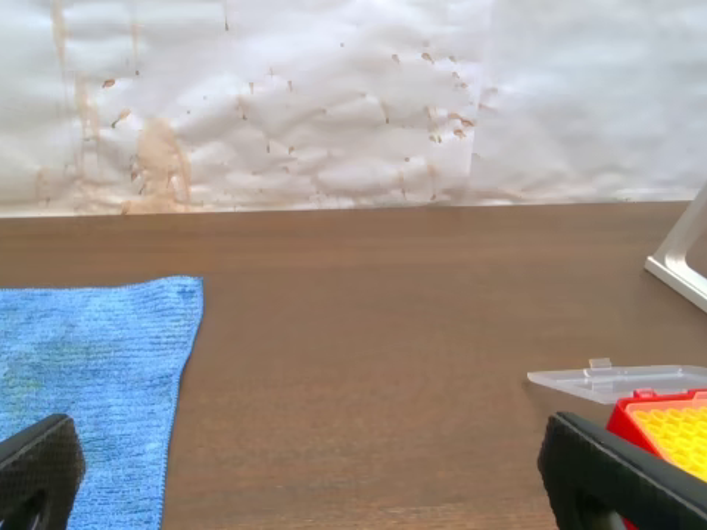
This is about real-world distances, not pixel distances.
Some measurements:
What distance is there between pixel [237, 367] and pixel [370, 317]? Roughly is fine. Don't use digits.
=> thirteen centimetres
Kindly provide the distance between pixel [47, 329] and pixel [199, 41]. Roughly is fine. Don't use digits.
=> thirty-five centimetres
What depth does the camera see pixel [47, 329] at? Roughly is fine. Don't use digits.
=> thirty-seven centimetres
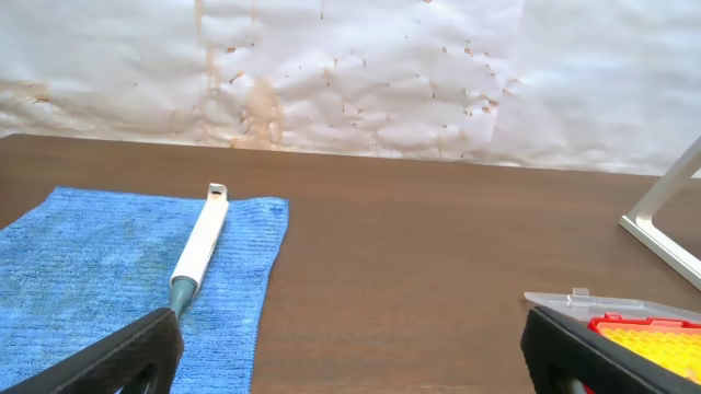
What distance is there between pixel [458, 44] and pixel [597, 206]? Roughly is fine. Don't use digits.
=> thirty-two centimetres
Kindly provide the distance between pixel [525, 153] and pixel [227, 354]. Roughly is fine. Don't use digits.
=> fifty-eight centimetres
What depth does the camera see pixel [597, 206] at? Roughly is fine. Don't use digits.
=> fifty-three centimetres
